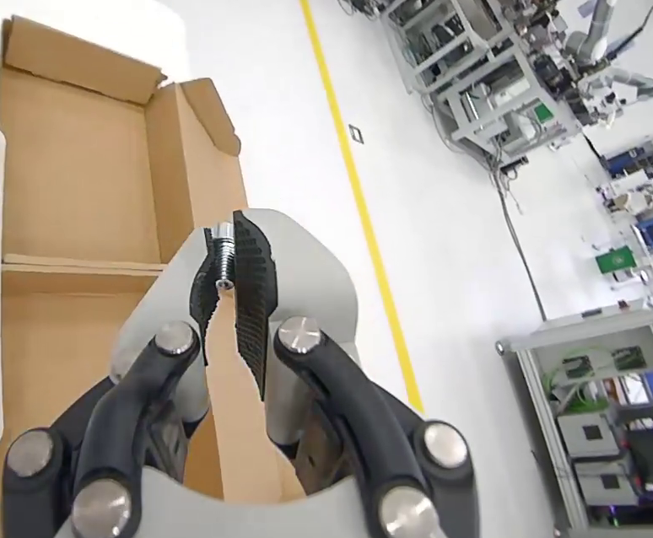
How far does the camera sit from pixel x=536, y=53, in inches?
144.8 inches from the camera.
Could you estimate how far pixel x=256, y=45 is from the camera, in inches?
Roughly 84.9 inches.
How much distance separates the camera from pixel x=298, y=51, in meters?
Approximately 2.436 meters.
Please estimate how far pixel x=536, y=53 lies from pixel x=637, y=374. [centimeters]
Estimated: 272.5 centimeters.
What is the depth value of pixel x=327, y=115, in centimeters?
The depth is 242.1 centimeters.
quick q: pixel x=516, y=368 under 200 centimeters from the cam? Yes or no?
No
